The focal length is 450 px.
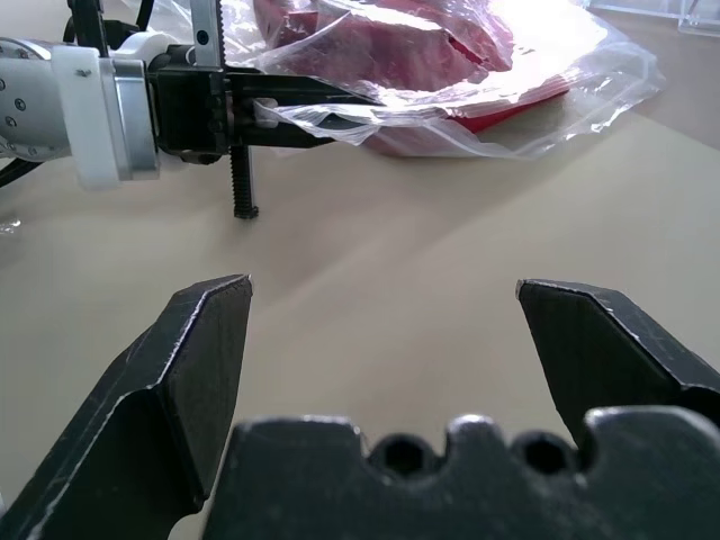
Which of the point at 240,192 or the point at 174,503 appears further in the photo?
the point at 240,192

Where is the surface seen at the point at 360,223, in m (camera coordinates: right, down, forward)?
(0.004, -0.026, 0.253)

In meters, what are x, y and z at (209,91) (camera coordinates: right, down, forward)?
(-0.065, -0.080, 0.199)

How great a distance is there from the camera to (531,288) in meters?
0.10

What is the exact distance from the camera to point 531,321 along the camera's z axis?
3.85 inches

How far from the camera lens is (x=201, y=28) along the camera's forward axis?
0.649 feet

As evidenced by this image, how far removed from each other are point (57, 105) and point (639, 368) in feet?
0.75

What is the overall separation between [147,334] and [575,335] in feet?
0.24

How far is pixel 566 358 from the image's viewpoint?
0.08 metres

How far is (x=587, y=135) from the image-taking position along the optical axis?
11.77 inches

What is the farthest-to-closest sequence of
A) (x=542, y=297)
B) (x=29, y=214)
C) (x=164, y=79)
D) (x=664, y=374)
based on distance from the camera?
(x=29, y=214), (x=164, y=79), (x=542, y=297), (x=664, y=374)

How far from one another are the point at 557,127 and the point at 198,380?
313mm

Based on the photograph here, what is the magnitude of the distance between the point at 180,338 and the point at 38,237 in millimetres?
248

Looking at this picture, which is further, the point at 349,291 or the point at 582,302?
the point at 349,291

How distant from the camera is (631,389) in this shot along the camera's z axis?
6.6 centimetres

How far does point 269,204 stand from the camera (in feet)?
0.87

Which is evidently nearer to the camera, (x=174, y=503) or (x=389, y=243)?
(x=174, y=503)

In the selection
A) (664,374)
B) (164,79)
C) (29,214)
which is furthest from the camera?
(29,214)

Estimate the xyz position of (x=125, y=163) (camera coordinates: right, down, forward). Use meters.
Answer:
(-0.099, -0.046, 0.191)

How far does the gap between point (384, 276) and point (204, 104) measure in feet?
0.39

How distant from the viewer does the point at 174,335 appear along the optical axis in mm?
67

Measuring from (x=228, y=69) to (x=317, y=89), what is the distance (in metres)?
0.04

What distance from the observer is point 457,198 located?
0.869 ft
